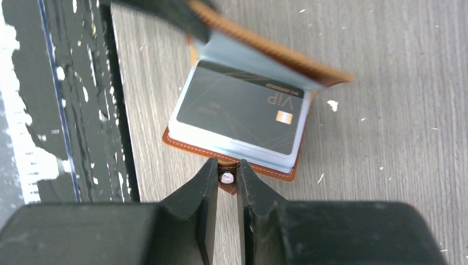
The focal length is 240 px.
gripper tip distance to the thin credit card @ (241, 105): 45 mm
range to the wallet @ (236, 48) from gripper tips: 70 mm
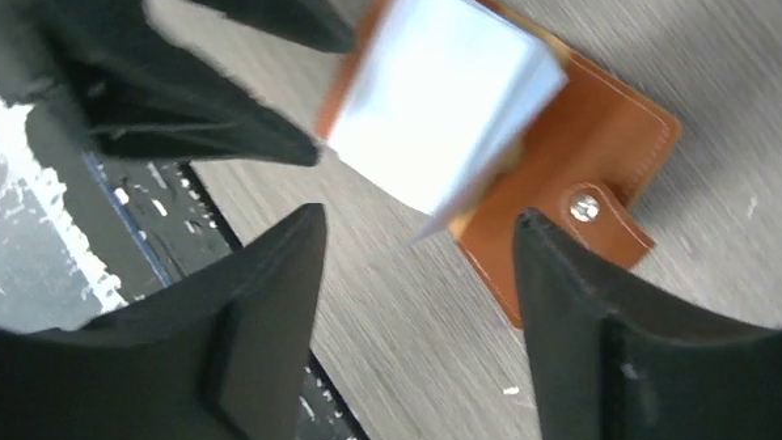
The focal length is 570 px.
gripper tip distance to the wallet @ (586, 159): 113 mm
